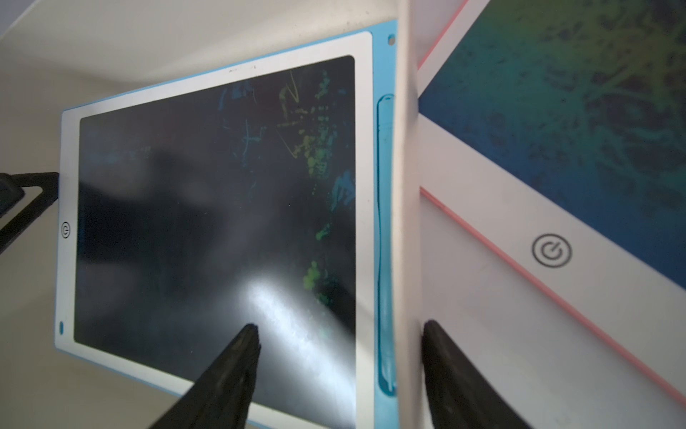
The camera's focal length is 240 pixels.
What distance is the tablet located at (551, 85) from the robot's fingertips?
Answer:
About 0.134 meters
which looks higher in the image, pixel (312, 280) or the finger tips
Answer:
Pixel (312, 280)
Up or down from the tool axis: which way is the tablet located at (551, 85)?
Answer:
Up
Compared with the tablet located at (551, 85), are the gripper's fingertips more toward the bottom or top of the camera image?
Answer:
Bottom
